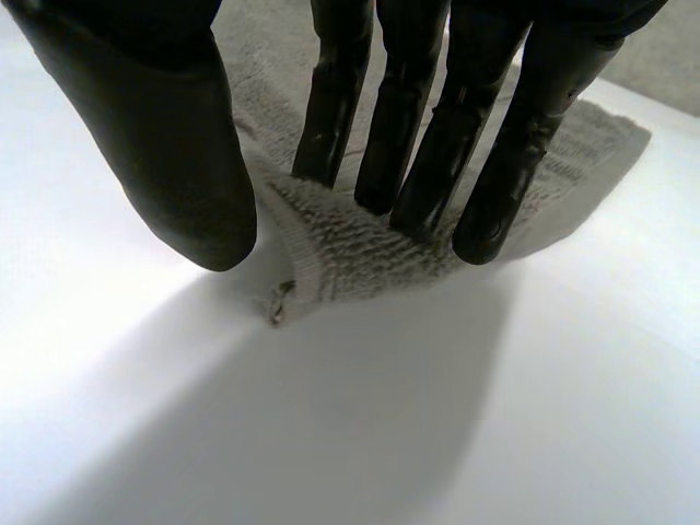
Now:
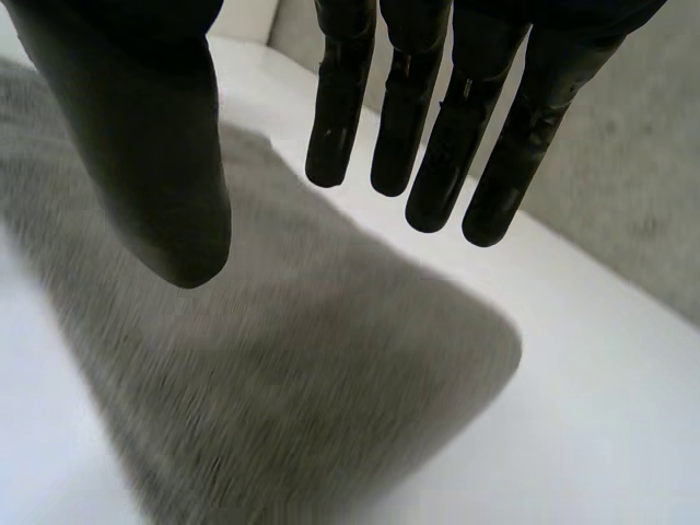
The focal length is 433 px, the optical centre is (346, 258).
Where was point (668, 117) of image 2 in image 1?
out of view
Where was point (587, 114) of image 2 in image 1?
out of view
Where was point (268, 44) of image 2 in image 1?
out of view
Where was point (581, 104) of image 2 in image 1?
out of view
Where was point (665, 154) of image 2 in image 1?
out of view
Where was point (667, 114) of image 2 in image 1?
out of view
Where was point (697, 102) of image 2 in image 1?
out of view
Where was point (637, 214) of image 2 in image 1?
out of view
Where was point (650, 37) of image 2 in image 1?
out of view
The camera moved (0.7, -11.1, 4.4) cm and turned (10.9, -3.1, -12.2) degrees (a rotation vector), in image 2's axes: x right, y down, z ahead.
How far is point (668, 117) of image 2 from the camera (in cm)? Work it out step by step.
In image 1: out of view, so can't triangulate
Depth: about 51.3 cm
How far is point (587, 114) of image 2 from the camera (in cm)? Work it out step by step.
In image 1: out of view, so can't triangulate
Depth: about 56.6 cm
